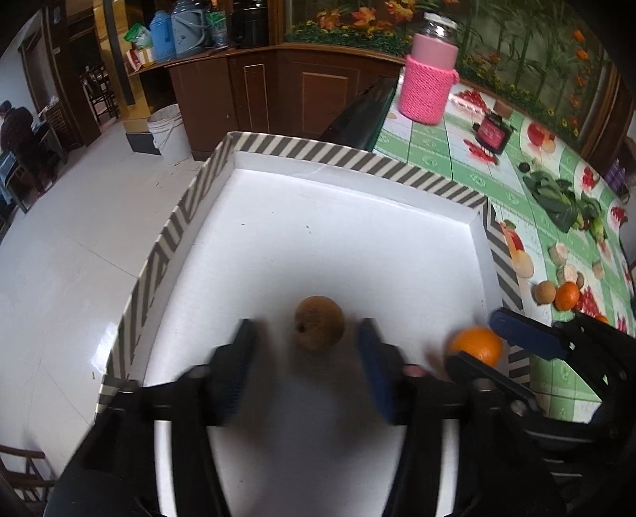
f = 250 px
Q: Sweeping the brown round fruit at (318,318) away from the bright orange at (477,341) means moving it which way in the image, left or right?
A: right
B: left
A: B: left
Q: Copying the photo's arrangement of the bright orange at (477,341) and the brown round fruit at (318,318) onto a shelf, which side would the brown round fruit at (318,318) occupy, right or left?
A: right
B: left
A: B: left
